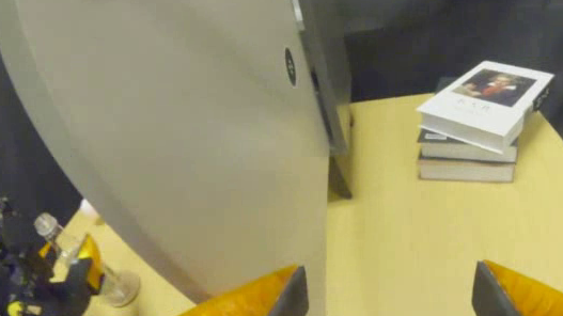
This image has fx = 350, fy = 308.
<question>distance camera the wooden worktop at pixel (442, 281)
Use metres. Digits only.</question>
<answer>0.38</answer>
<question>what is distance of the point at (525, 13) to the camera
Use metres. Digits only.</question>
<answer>0.60</answer>
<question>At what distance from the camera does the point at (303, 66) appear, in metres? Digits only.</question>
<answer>0.39</answer>
